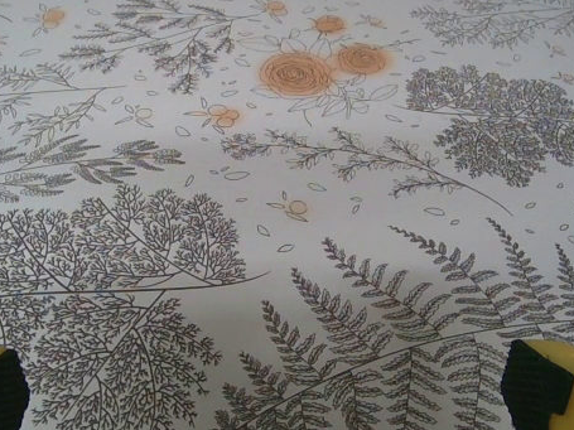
Question: Give me the depth of the point at (549, 428). Tell me briefly.
Answer: Looks like 86 mm.

Question: I need to know which is nearer the camera, the point at (524, 173) or the point at (435, 325). Tell me briefly.
Answer: That would be the point at (435, 325).

Question: Measured from the camera, is the point at (264, 236) farther than the point at (540, 387)?
Answer: Yep

Question: What distance separates the point at (159, 289) from the camera? Tell me briefly.
Answer: Estimated at 184 mm.

